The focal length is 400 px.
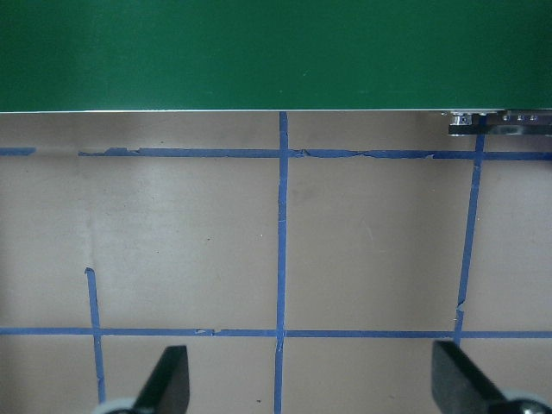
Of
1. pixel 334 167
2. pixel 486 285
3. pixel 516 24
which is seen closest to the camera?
pixel 516 24

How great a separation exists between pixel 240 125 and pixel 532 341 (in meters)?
0.482

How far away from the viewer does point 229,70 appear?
397mm

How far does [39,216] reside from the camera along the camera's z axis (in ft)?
1.646

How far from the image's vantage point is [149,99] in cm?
40.0

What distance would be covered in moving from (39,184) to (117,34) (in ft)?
0.727

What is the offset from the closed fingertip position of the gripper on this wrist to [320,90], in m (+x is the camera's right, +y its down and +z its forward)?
(0.031, -0.174, 0.241)

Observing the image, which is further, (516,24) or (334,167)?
(334,167)

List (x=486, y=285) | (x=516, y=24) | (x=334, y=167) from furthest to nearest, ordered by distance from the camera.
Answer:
(x=486, y=285) > (x=334, y=167) > (x=516, y=24)

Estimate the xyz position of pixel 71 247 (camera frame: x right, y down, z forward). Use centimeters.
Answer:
(-26.3, 5.2, 51.0)

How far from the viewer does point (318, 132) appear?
18.95 inches

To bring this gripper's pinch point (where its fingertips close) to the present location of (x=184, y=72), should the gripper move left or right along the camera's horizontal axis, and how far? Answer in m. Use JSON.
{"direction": "left", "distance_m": 0.104}

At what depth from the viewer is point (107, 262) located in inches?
20.25

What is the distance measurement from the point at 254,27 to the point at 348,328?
0.384 meters

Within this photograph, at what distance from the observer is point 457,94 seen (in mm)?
402

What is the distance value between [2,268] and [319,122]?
0.446 metres

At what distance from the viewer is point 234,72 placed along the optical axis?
15.62 inches

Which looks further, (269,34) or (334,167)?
(334,167)

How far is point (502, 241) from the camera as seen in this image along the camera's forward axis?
0.510m

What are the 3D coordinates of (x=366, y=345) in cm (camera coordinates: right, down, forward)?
(12.0, 18.6, 53.9)

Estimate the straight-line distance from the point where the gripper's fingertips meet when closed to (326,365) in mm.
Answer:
419

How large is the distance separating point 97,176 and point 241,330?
270 millimetres

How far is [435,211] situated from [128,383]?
469 millimetres

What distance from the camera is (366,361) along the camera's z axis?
543 mm

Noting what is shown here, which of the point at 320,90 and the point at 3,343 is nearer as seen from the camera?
the point at 320,90

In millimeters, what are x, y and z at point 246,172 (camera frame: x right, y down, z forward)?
(-39, -43, 491)

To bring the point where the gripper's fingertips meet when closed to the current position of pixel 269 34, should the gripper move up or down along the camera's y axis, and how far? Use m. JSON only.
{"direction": "up", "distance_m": 0.226}
